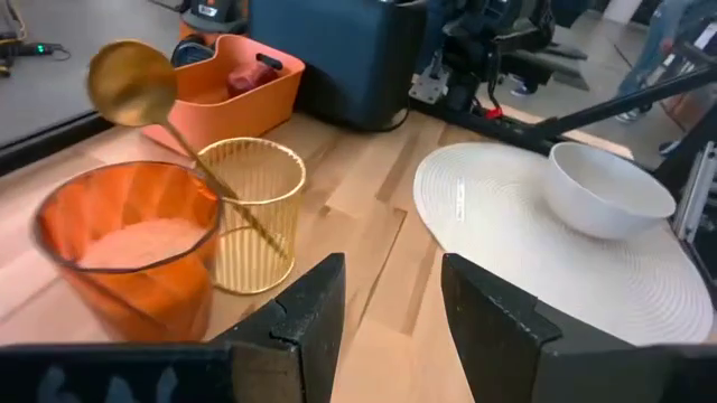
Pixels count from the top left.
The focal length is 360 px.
If you rotated this photo by 180 degrees, would the gold spoon at pixel [132, 81] be the lower of the two, compared with the pink-red cup at pixel [127, 249]?
yes

Seen from the camera, would moving leftward make the gripper's sideways miss of the gold spoon at pixel [132, 81] worse?
no

Suppose the image is mirrored top-to-bottom; is the pink-red cup at pixel [127, 249] then positioned higher in it than the gold spoon at pixel [132, 81]?
yes

If the pink-red cup at pixel [127, 249] were dragged vertically to the bottom of the photo, would the bottom-right quarter contain it?
no

If the next step is grabbing the gold spoon at pixel [132, 81], which way, left or right in the camera image, should the gripper head?
left

